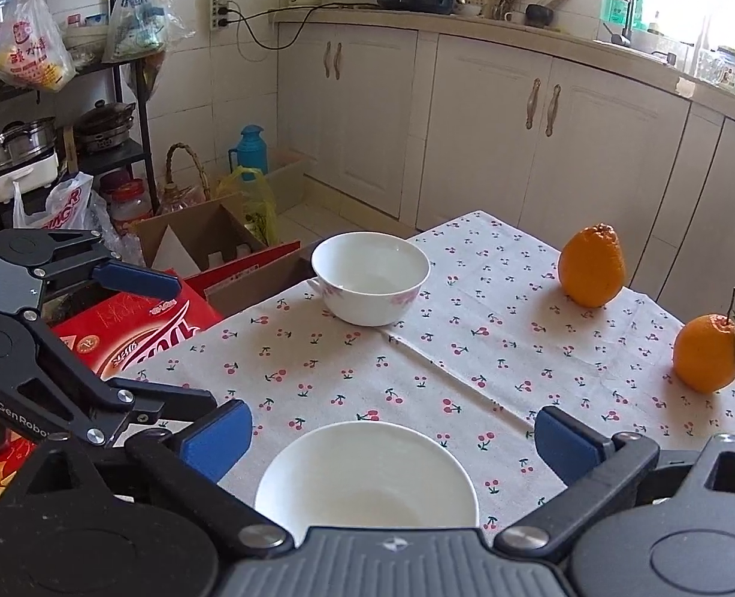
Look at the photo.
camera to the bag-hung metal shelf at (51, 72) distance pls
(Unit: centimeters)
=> 82.8 cm
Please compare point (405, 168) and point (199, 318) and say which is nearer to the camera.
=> Point (199, 318)
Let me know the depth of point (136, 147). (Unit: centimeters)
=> 129.6 cm
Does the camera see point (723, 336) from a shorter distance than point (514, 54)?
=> Yes
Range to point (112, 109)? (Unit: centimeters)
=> 122.4 cm
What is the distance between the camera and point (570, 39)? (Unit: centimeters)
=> 85.3 cm
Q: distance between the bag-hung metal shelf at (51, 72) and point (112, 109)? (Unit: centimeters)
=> 40.0 cm
